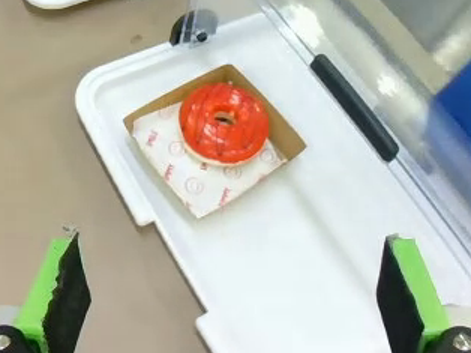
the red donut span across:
3.5 inches
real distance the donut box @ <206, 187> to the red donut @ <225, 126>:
2.5 inches
